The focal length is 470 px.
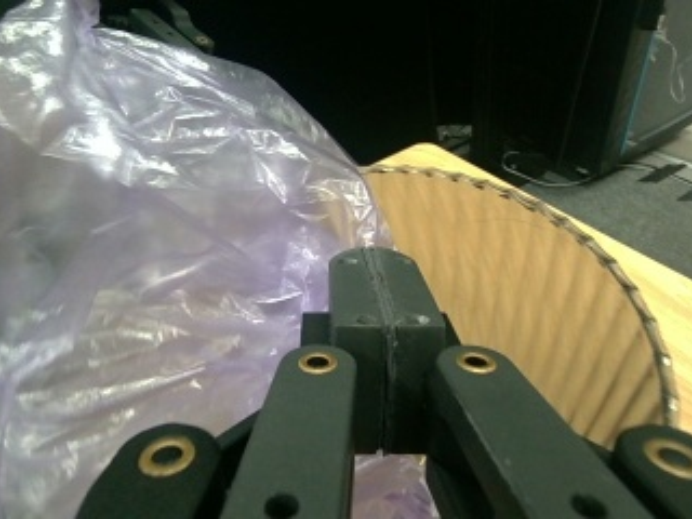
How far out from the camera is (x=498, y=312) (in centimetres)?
22.7

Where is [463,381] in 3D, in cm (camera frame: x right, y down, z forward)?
(1.7, 1.8, 6.8)

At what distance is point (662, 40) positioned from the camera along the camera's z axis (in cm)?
142.1

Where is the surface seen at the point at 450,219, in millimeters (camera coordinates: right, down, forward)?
(50, -19, 227)

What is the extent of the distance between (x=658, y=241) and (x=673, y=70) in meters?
0.58

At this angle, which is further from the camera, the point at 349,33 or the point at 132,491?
the point at 349,33

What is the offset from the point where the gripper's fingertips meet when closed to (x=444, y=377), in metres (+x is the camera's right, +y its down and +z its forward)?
(0.010, 0.011, -0.042)

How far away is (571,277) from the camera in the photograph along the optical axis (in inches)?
7.28

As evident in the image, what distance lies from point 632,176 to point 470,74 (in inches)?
25.87

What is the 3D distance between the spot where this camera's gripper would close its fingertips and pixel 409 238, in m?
0.13

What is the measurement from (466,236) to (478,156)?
5.454 ft

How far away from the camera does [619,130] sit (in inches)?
59.06

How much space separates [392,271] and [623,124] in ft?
5.55

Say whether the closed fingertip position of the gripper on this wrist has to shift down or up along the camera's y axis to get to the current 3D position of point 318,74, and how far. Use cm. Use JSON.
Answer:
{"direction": "up", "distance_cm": 53.9}

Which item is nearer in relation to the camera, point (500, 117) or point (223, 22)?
point (223, 22)

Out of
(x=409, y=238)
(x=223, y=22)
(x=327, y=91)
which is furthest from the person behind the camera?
(x=327, y=91)

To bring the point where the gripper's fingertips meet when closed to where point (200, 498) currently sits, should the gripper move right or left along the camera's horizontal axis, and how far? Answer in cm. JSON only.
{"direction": "left", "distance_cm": 2.1}

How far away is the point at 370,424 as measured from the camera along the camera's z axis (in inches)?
3.25

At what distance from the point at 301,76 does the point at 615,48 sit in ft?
2.79

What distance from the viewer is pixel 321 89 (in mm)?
1375

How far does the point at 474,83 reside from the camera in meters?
1.62

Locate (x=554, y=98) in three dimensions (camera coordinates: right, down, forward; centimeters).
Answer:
(62.7, -48.5, 143.1)

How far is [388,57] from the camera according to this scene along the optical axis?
1.43m

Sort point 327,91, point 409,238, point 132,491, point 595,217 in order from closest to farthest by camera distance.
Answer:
point 132,491
point 409,238
point 327,91
point 595,217

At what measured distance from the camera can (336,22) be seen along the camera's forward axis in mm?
1298

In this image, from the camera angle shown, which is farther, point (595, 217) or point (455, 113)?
point (455, 113)

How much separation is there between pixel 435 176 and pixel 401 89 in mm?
1396
